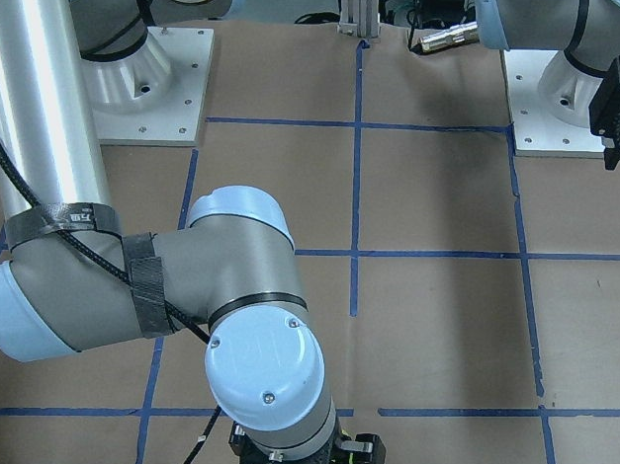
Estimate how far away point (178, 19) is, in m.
0.969
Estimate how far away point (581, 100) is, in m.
1.062
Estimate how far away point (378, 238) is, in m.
0.983
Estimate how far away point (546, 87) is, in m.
1.102
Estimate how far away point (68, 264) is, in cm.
49.0
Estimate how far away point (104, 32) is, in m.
0.951
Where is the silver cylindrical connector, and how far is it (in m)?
(456, 35), 1.173 m
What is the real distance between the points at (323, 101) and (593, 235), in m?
0.479
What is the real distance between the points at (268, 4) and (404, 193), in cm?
156.3
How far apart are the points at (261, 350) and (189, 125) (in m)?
0.722
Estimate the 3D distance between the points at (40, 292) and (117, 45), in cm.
62.7
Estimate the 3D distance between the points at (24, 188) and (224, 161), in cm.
56.7
